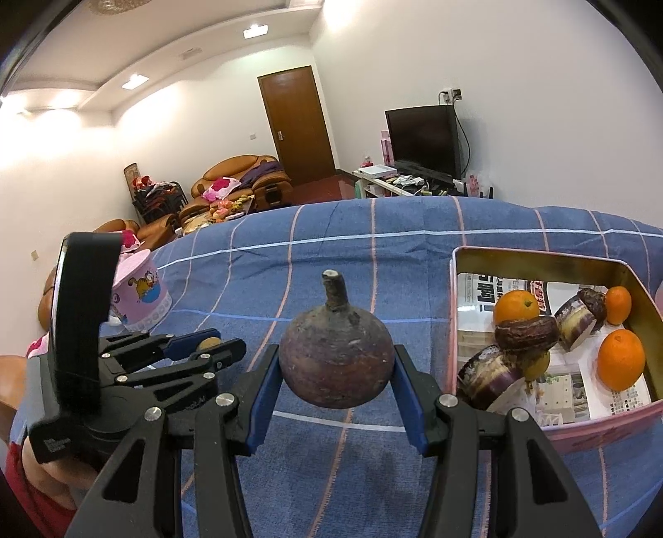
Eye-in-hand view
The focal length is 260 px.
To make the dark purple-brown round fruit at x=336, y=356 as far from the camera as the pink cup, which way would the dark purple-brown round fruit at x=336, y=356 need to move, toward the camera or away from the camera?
away from the camera
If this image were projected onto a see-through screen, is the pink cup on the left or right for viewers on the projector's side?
left
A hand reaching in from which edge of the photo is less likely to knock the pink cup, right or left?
right
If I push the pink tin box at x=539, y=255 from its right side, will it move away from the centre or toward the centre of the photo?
toward the centre
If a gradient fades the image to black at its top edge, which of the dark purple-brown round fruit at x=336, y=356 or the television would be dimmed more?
the television
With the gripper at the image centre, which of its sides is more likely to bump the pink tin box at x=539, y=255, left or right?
right
